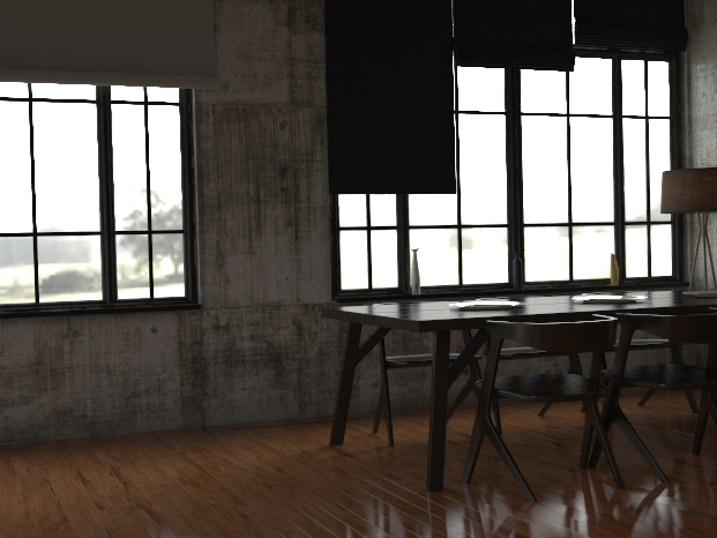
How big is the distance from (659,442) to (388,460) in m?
1.96

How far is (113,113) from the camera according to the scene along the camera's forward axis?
8.12 metres

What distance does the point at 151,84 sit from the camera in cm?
799

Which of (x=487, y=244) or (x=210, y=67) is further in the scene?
(x=487, y=244)

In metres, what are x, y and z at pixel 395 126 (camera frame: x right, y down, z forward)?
(0.32, -1.25, 8.96)

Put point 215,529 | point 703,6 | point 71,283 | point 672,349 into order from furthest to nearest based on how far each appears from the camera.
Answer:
point 703,6 → point 672,349 → point 71,283 → point 215,529

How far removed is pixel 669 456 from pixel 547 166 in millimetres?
3649

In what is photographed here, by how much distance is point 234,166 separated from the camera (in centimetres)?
840

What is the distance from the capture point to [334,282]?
8809 millimetres

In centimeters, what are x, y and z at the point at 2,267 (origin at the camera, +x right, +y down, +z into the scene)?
(-272, -1, 781)

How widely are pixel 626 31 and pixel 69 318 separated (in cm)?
580

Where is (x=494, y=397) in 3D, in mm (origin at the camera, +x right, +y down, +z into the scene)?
(794, 751, 5971)

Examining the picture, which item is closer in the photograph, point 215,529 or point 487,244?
point 215,529

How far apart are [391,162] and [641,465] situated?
3.61 metres

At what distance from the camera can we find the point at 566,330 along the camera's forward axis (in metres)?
5.65

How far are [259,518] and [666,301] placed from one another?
332 centimetres

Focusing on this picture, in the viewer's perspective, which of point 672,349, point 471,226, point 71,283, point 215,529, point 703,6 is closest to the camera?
point 215,529

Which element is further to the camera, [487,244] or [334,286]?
[487,244]

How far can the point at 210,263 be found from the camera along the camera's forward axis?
27.3 ft

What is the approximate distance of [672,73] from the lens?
33.4 ft

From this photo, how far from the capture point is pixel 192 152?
8338 mm

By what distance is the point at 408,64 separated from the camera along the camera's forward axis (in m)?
9.01

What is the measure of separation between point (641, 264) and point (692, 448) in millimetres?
3370
